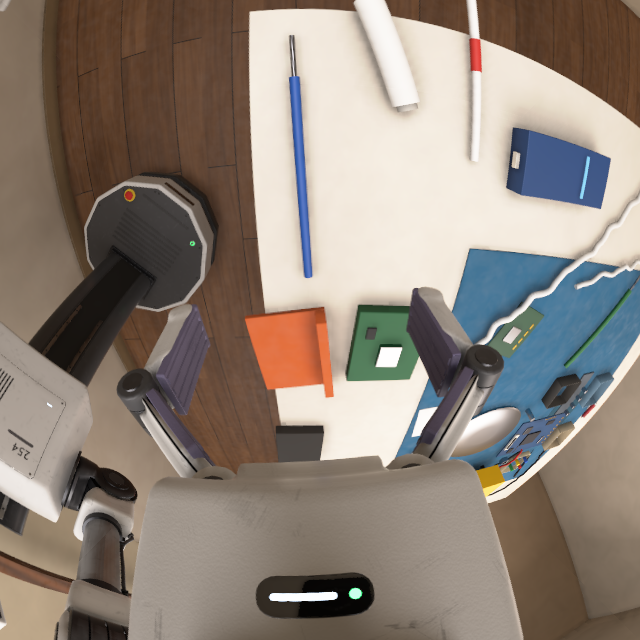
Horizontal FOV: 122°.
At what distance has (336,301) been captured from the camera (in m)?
0.58

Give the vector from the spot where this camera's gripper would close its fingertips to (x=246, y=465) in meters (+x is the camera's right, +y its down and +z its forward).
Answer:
(-0.010, 0.034, -0.077)

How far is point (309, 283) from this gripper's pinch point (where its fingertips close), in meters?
0.43

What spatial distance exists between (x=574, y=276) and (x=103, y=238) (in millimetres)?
1559

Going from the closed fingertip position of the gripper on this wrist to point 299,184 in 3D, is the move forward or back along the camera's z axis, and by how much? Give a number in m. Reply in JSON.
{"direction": "forward", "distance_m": 0.294}

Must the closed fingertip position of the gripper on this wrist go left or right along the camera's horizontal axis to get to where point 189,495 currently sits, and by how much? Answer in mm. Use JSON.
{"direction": "left", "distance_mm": 19}

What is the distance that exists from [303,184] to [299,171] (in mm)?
22

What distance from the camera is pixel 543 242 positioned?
52.1 cm

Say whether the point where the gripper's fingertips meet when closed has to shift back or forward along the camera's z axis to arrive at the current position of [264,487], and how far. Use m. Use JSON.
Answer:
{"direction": "back", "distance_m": 0.085}

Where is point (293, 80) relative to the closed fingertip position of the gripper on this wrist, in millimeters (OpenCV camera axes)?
(-31, -337, 194)

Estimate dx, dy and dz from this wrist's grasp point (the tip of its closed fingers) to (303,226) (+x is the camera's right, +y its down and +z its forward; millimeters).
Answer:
(-20, -150, 337)

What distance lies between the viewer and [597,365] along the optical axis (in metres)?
0.84

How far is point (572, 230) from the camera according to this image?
1.644 ft

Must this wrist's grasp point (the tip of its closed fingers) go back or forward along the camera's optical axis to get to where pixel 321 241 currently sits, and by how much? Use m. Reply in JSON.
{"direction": "forward", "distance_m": 0.371}

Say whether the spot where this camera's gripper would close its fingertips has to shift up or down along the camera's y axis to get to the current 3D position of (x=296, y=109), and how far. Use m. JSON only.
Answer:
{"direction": "up", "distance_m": 0.301}

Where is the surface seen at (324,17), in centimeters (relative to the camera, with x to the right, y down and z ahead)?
(0.7, -43.8, 27.7)

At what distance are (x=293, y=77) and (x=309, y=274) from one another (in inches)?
13.03

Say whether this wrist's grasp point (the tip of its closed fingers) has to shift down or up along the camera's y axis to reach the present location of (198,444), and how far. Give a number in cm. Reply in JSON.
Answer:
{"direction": "down", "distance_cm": 3.7}

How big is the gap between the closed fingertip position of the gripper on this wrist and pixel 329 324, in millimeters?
484

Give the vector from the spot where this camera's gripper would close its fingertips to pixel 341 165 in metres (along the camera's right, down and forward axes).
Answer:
(0.040, -0.241, 0.292)
